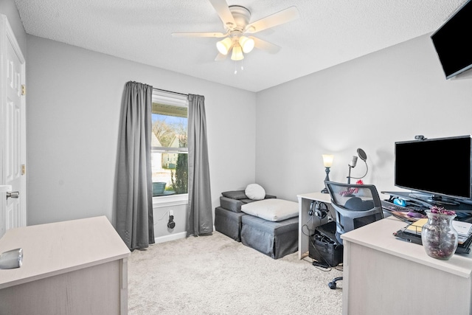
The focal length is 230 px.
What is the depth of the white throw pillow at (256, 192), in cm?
386.5
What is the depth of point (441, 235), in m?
1.10
